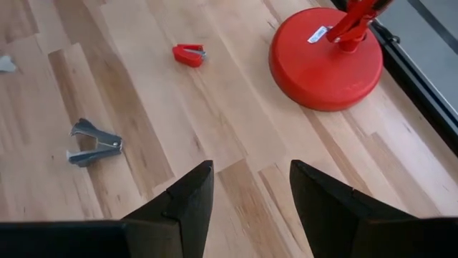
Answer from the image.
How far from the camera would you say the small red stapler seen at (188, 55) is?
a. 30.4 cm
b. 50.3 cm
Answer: a
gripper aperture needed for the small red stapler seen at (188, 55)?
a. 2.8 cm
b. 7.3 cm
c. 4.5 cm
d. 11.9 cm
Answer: a
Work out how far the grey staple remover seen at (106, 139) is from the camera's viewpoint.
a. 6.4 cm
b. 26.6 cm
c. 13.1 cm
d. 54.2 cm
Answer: b
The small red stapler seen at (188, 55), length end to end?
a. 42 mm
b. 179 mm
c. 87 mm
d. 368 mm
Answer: a
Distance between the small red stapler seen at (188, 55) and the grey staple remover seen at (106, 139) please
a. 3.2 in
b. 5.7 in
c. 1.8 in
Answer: b
